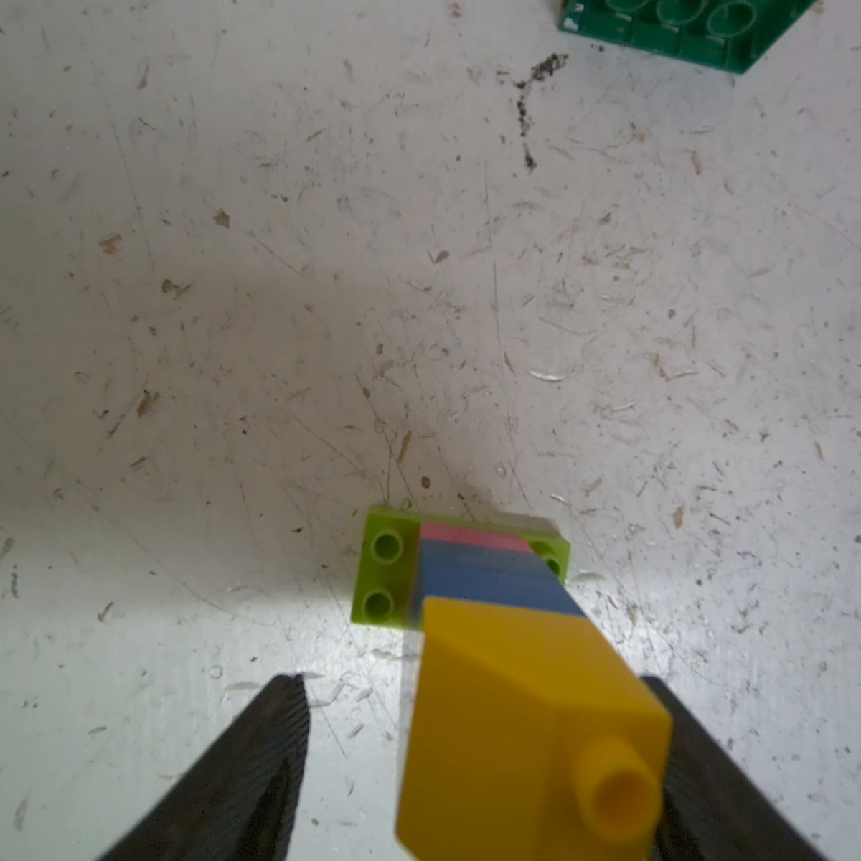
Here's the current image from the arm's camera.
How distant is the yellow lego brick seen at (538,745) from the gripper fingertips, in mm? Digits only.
39
